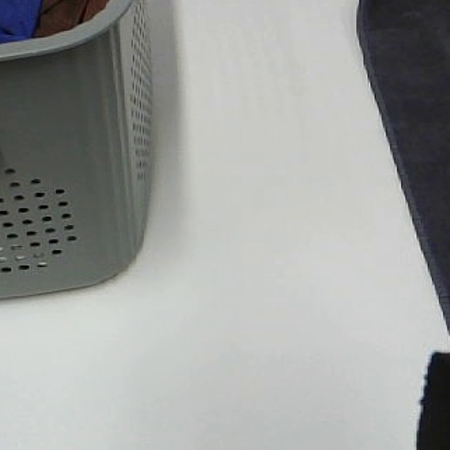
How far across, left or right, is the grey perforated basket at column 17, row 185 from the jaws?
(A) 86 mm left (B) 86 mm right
A
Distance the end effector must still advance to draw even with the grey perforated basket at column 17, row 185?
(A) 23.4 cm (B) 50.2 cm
A
